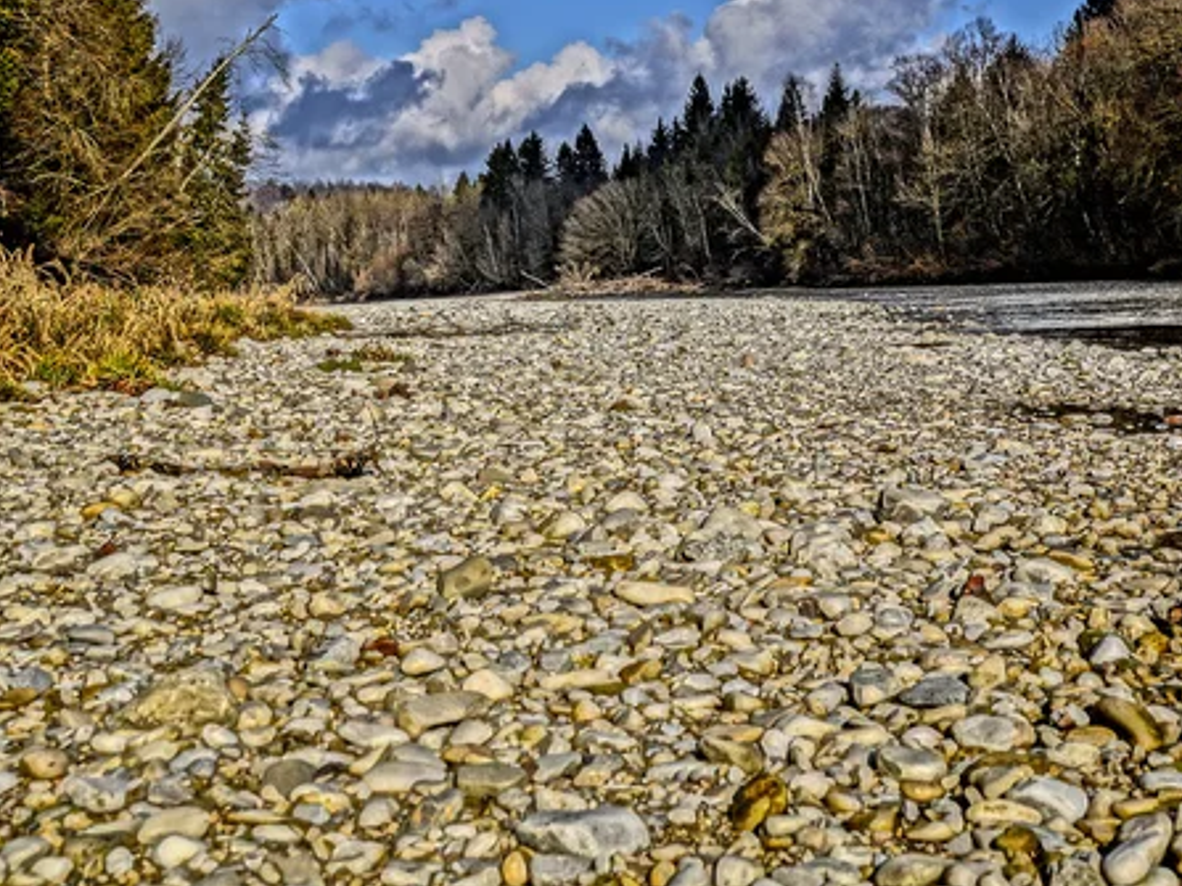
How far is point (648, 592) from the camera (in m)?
4.582
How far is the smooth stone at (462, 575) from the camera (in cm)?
472.7
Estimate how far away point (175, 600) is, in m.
4.441
